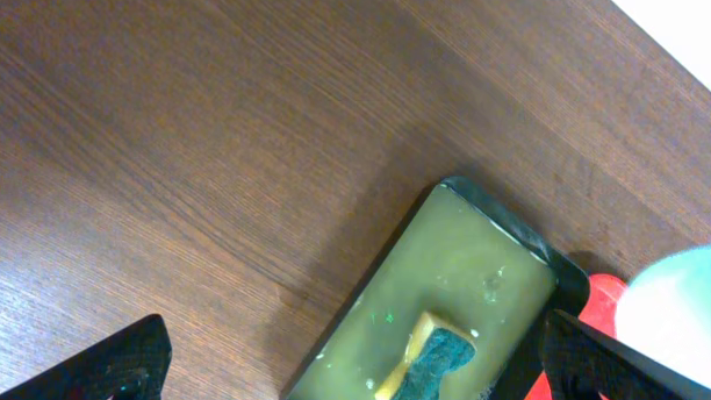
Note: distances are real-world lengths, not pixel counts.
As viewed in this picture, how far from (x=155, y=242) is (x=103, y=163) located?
74 millimetres

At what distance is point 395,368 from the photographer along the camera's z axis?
1.136 feet

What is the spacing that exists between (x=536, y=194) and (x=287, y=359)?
0.283 meters

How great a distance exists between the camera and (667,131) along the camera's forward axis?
0.397 m

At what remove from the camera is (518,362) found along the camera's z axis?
361 mm

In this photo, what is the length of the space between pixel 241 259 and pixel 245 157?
8.7cm

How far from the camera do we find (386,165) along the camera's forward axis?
1.118 ft

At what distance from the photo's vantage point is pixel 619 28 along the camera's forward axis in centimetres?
38.0

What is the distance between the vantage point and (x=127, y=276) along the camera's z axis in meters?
0.306

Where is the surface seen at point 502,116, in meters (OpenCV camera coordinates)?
(0.141, -0.080, 0.360)

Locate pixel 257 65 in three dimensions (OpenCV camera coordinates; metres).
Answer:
(-0.082, -0.112, 0.316)

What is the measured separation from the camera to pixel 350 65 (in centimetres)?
33.0

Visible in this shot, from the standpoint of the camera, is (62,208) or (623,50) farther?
(623,50)

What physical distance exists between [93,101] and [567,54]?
428mm

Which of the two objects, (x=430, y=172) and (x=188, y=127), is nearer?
(x=188, y=127)

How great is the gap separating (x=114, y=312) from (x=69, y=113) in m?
0.161

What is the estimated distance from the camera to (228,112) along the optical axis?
31.3 centimetres

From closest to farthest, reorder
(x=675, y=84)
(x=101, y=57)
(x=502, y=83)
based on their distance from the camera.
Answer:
(x=101, y=57) → (x=502, y=83) → (x=675, y=84)

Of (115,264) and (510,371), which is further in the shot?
(510,371)

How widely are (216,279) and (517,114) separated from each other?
0.316m

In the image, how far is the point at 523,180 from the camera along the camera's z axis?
367 mm

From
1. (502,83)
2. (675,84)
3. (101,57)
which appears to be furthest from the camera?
(675,84)

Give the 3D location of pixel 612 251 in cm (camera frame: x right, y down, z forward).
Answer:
(27.1, 5.4, 39.2)
